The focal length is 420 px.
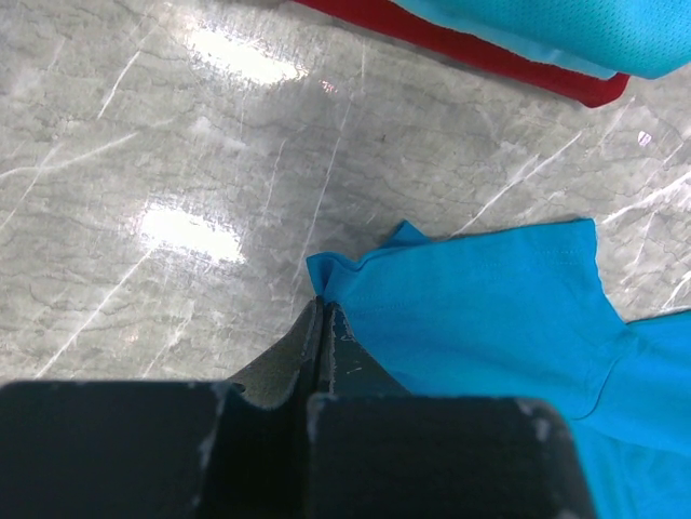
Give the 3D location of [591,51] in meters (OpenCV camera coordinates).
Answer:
(0.074, -0.063, 0.126)

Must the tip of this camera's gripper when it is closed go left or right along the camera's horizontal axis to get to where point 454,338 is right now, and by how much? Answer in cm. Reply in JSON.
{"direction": "right", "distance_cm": 6.3}

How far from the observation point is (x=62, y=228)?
18.2 cm

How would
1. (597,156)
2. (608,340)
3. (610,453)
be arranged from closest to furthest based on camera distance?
(597,156)
(608,340)
(610,453)

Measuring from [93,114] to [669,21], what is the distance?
20.0 cm

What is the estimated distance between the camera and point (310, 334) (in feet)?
0.358

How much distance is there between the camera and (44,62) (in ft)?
0.528

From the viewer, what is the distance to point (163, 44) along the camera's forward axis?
16.4 centimetres

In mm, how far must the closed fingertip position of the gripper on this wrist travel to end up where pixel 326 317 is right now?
22

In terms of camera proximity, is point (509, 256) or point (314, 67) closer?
point (314, 67)

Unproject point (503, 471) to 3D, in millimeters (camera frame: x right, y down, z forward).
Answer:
(11, 15, 30)

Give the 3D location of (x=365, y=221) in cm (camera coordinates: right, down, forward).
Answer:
(1.0, -1.9, 19.8)

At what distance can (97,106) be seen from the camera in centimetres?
16.8

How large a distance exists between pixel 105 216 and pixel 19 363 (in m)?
0.088

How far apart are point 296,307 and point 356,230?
0.048 m

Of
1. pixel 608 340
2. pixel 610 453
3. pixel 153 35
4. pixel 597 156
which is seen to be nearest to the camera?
pixel 153 35

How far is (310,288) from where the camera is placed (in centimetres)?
20.6

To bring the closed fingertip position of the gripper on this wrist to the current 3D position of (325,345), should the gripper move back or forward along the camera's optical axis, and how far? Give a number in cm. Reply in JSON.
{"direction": "back", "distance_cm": 4.7}

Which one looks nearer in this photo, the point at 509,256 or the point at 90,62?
the point at 90,62

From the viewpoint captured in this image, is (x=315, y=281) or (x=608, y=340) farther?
(x=608, y=340)

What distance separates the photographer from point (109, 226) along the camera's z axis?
0.185 m

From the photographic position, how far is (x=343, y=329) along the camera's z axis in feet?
0.376

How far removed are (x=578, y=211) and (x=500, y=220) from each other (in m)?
0.041

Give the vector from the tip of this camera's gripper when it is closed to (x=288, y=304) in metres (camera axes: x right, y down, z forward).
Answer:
(-0.021, 0.003, 0.058)

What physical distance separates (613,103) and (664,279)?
104 millimetres

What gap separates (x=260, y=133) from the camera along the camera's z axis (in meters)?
0.179
